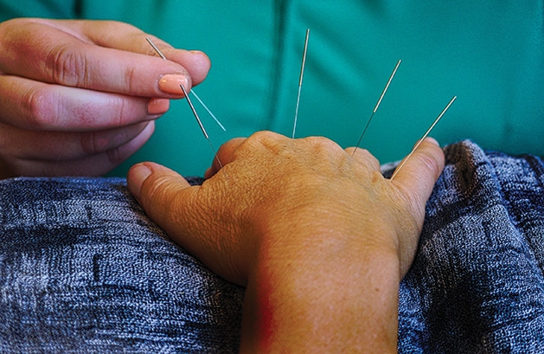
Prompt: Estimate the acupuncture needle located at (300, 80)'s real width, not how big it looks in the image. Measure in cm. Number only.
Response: 0.1

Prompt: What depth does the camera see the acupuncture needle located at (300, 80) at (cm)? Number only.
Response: 35.6

